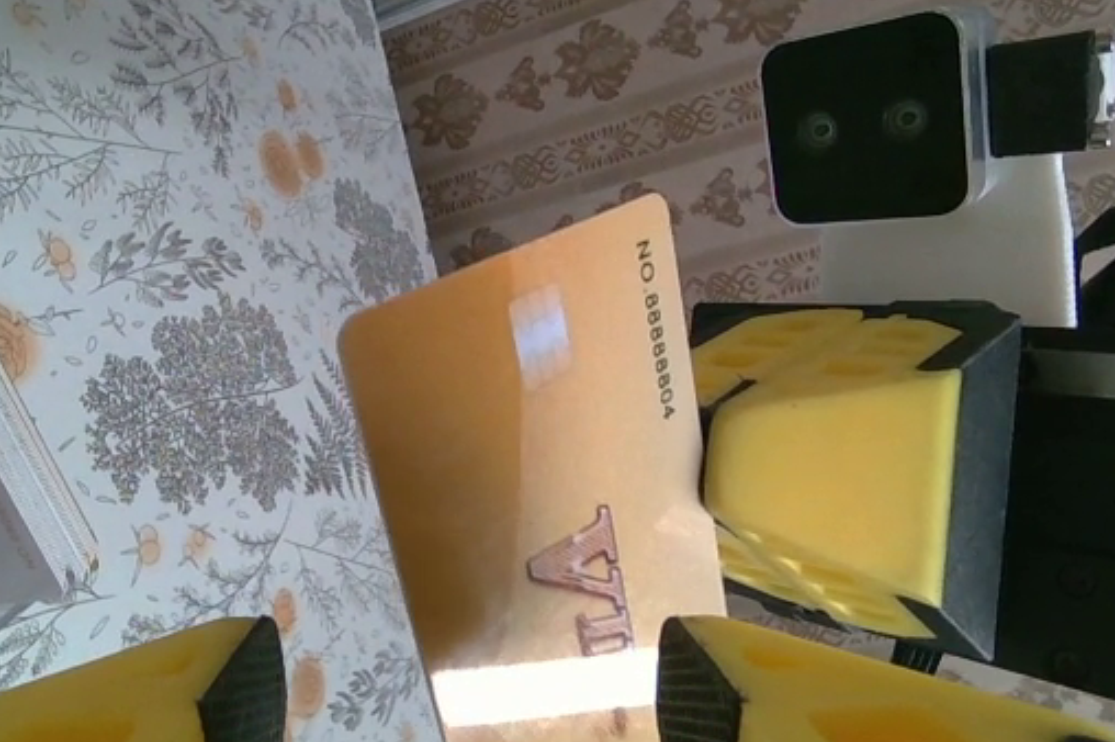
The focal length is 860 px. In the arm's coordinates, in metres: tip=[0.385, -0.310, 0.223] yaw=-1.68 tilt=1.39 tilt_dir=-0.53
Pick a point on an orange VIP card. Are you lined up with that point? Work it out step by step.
Orange VIP card: pixel (521, 389)
Where the gripper would land, going straight down: (457, 657)
Gap right in the picture: about -0.011 m (measured parallel to the ground, though from here the point appears right of the landing spot)
Gap up in the picture: about 0.025 m
Picture right, in the arm's axes = (cos(yaw), sin(yaw)) = (cos(-1.68), sin(-1.68)) = (-0.109, -0.994)
Picture up, in the arm's axes = (-sin(yaw), cos(yaw)) = (0.994, -0.109)
Move = gap right * picture right + gap up * picture up = -0.011 * (-0.109, -0.994) + 0.025 * (0.994, -0.109) = (0.026, 0.008) m
Target = tip + move = (0.385, -0.310) + (0.026, 0.008) = (0.411, -0.302) m
Distance to move = sqrt(0.026^2 + 0.008^2) = 0.027 m
Lined up (within 0.02 m)? 0.027 >= 0.02, so no
